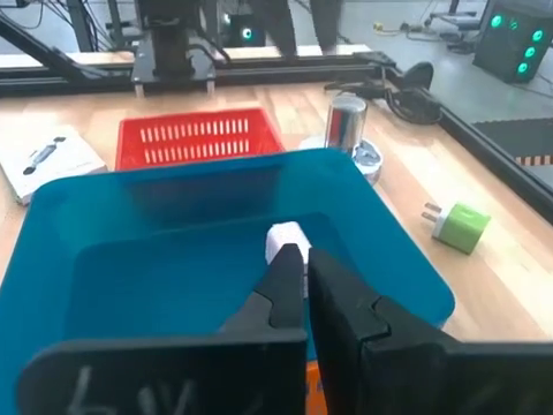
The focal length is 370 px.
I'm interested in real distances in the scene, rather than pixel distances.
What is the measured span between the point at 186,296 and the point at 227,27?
97.98 inches

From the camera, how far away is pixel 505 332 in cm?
27.6

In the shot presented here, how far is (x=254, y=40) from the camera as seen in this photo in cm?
248.5

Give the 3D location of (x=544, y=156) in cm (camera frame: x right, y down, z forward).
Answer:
(154.5, -29.6, 212.4)

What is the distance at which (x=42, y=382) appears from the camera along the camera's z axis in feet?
0.12

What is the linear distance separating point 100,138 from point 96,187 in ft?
0.64

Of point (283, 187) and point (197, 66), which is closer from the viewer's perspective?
point (283, 187)

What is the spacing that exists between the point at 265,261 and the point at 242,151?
160 mm

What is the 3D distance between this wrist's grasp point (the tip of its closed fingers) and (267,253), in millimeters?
192

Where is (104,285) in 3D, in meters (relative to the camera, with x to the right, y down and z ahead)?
(-0.136, 0.061, 0.296)

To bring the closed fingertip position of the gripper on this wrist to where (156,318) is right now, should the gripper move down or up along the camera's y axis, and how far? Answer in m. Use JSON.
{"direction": "down", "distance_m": 0.063}

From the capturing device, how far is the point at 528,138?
2289mm

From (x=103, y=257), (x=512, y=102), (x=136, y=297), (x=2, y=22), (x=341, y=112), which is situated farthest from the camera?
(x=512, y=102)

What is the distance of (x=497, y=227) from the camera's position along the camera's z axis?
364 mm

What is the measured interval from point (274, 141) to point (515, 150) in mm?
2306

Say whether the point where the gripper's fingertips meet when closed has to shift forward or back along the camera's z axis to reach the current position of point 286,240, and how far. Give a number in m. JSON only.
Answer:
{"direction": "forward", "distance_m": 0.170}

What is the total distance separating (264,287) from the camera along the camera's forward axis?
76 millimetres

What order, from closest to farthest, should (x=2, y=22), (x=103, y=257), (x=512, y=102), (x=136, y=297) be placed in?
1. (x=136, y=297)
2. (x=103, y=257)
3. (x=2, y=22)
4. (x=512, y=102)

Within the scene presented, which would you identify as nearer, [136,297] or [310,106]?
[136,297]

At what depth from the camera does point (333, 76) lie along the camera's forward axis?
63.5 centimetres

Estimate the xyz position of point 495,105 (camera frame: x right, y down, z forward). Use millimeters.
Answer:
(1591, -739, 2676)

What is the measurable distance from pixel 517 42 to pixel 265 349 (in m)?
3.71

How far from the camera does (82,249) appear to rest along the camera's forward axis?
0.32 meters

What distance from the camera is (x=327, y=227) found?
35.6 cm

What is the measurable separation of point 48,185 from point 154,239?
94 mm

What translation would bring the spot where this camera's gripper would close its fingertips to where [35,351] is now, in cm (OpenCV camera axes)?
(-15.7, 6.9, 11.7)

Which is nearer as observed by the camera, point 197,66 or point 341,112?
point 341,112
